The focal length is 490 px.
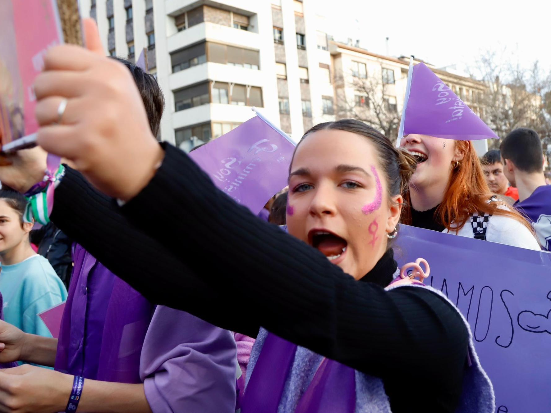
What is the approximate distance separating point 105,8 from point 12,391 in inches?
1550

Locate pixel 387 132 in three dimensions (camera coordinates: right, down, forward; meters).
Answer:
(6.16, -4.08, 27.40)

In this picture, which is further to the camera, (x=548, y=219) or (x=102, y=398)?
(x=548, y=219)

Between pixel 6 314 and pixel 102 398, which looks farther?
pixel 6 314

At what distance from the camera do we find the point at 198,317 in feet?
4.52

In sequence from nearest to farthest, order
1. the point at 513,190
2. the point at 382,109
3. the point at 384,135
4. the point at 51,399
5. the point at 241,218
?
the point at 241,218
the point at 51,399
the point at 384,135
the point at 513,190
the point at 382,109

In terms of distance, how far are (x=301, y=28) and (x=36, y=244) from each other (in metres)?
33.3

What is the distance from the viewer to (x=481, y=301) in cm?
194

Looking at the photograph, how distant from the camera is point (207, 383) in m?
1.52

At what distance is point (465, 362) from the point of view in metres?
1.22

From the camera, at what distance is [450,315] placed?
1106 millimetres

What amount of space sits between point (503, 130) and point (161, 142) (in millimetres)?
26980

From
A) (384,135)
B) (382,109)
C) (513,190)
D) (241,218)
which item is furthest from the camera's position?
(382,109)

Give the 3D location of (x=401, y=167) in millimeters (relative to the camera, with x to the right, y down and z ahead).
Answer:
(462, -144, 1827)

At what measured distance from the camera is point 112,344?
5.15 feet

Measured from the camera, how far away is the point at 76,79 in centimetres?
65

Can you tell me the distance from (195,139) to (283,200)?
2428 centimetres

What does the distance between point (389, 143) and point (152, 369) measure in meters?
1.05

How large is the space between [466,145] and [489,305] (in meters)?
1.37

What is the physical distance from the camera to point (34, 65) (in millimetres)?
750

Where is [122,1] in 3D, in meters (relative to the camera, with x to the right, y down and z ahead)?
(-10.92, -14.65, 35.00)

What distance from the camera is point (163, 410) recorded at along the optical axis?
146 centimetres
